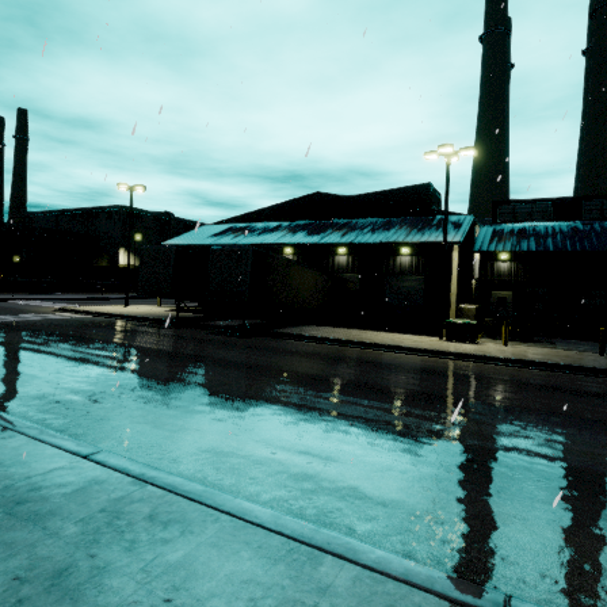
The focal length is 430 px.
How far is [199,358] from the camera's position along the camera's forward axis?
599 inches

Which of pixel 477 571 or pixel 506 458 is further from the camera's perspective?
pixel 506 458

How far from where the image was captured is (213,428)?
26.5ft

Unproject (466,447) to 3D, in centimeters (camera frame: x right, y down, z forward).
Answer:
(286, 255, 810)

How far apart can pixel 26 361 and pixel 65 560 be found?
37.0ft

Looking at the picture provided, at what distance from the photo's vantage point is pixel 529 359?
17.6 metres

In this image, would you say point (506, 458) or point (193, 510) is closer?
point (193, 510)

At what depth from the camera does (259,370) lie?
13731mm

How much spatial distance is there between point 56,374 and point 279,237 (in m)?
22.9

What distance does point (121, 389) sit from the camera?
1037 cm

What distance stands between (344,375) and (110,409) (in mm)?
7228

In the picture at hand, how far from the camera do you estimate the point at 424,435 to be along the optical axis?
8.60 meters

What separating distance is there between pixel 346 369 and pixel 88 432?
908cm

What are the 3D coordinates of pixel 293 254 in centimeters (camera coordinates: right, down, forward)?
(-100, -433, 3757)

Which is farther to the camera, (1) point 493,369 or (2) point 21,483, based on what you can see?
(1) point 493,369

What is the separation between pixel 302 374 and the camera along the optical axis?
13.5 m

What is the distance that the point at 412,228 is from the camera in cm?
3004

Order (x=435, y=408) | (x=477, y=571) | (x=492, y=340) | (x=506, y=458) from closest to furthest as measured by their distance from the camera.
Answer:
(x=477, y=571) → (x=506, y=458) → (x=435, y=408) → (x=492, y=340)

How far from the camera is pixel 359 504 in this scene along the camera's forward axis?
5706mm

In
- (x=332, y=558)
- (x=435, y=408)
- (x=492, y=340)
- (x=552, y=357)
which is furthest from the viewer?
(x=492, y=340)

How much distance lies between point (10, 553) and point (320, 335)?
61.6ft

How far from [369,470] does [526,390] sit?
8449 mm

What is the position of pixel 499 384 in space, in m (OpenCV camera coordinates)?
(5.94, 2.45, 14.00)
